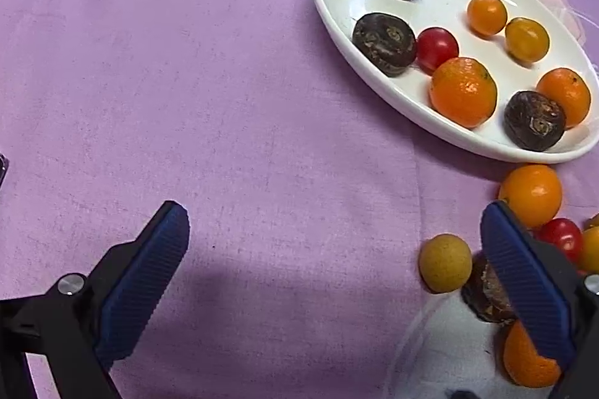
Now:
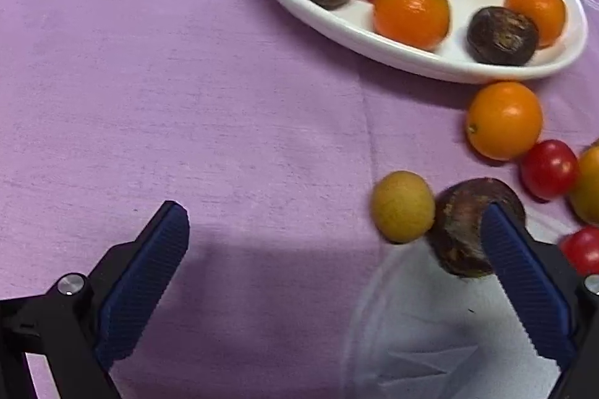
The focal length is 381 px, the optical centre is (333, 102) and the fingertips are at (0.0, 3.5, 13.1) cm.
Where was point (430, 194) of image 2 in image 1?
[469, 254]
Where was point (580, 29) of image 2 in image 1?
out of view
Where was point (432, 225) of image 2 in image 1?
[468, 279]
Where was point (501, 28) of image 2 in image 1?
[535, 114]
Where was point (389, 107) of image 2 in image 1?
[437, 175]
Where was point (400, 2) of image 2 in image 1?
[458, 83]
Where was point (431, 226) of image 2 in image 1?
[468, 281]
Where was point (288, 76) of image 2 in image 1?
[352, 136]
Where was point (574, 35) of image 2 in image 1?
[595, 123]
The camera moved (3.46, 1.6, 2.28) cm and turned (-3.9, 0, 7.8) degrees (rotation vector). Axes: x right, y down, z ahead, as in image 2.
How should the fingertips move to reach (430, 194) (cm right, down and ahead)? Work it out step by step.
Match in image 1: (469, 254)
Lens distortion: too large to triangulate
Estimated depth ≈ 14.3 cm
Right of the camera ≈ 3.8 cm
Down from the camera ≈ 3.6 cm
Offset = (right, down, depth) - fingertips = (3.8, 3.6, 14.3) - (0.0, 3.5, 13.1) = (3.8, 0.1, 1.2) cm
Between the fingers? maybe
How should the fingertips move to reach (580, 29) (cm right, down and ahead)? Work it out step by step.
Match in image 1: out of view, so can't triangulate
Estimated depth ≈ 21.5 cm
Right of the camera ≈ 16.7 cm
Down from the camera ≈ -4.9 cm
Offset = (right, down, depth) - fingertips = (16.7, -4.9, 21.5) - (0.0, 3.5, 13.1) = (16.7, -8.4, 8.4) cm
Between the fingers? no
